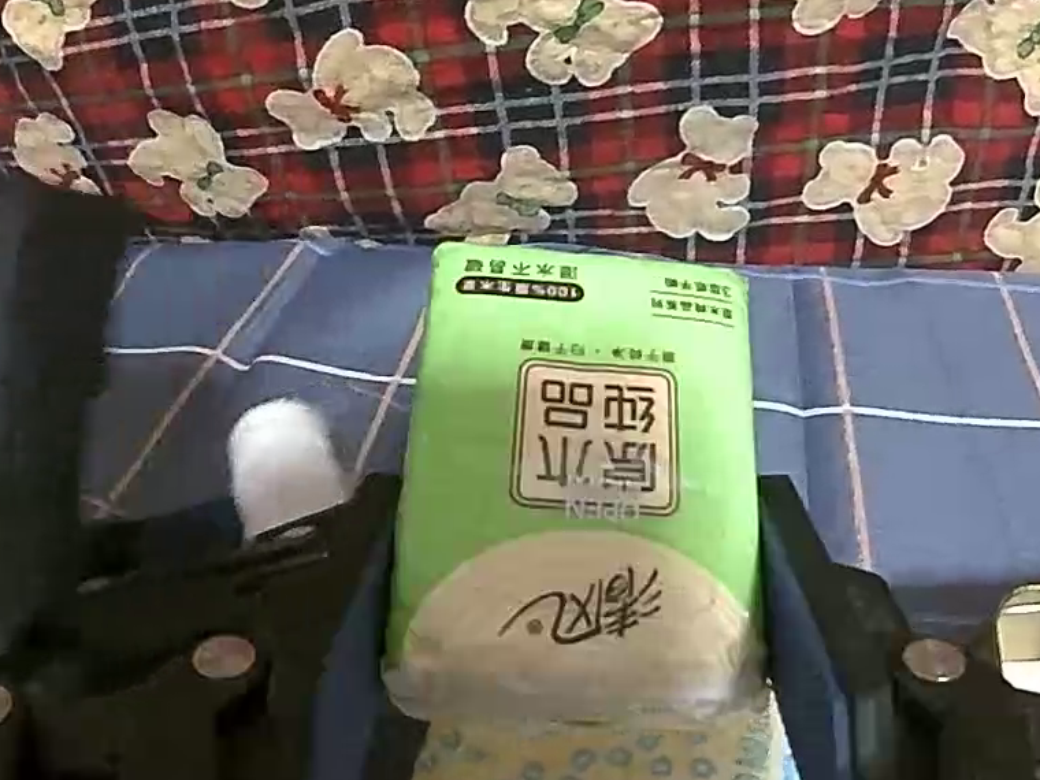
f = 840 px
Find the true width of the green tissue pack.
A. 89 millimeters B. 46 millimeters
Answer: B
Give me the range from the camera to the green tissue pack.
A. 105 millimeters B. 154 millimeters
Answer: A
